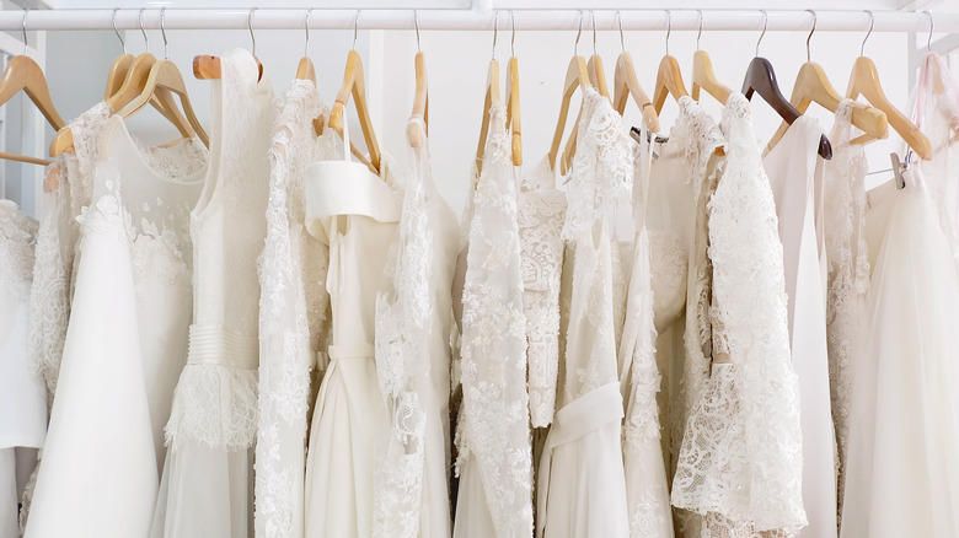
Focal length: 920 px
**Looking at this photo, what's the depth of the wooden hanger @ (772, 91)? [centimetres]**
Seen from the camera, the wooden hanger @ (772, 91) lies at a depth of 121.2 cm.

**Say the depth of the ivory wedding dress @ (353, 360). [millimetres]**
The range from the camera to the ivory wedding dress @ (353, 360) is 1155 mm.

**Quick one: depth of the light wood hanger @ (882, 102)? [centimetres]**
The range from the camera to the light wood hanger @ (882, 102) is 124.4 cm.

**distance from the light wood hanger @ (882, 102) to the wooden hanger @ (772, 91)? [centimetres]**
From the light wood hanger @ (882, 102) to the wooden hanger @ (772, 91) it is 16.1 cm.

